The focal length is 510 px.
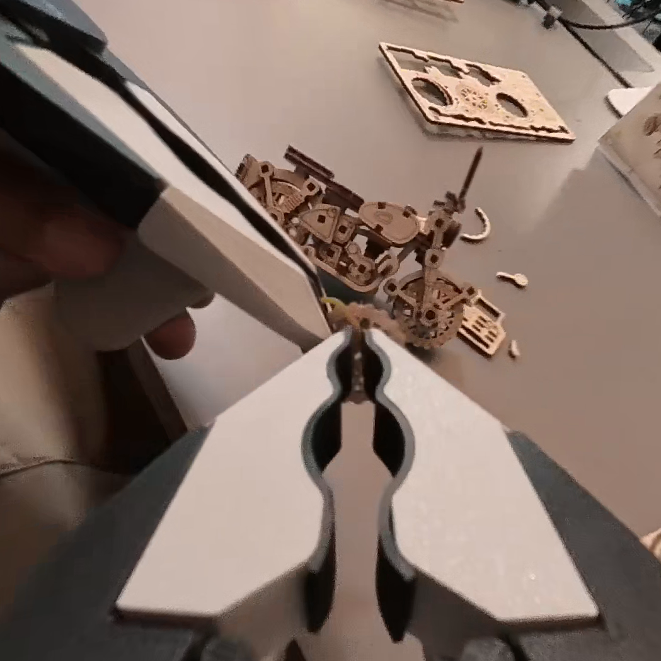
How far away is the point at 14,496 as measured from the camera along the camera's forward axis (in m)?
0.211

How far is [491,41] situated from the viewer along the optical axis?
50.9cm

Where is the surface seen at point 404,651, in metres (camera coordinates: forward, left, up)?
(0.168, -0.027, -0.115)

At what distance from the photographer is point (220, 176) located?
0.519 feet

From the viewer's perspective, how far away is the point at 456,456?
8.6 centimetres

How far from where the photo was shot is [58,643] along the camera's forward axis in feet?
0.195

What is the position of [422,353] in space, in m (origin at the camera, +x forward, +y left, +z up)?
(0.253, -0.048, -0.014)

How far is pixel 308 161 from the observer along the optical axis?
9.46 inches

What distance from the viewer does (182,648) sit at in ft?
0.191

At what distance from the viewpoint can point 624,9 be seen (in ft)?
5.962

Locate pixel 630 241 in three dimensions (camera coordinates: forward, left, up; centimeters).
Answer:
(38.3, -23.2, 6.5)

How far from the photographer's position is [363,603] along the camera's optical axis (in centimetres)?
17.4
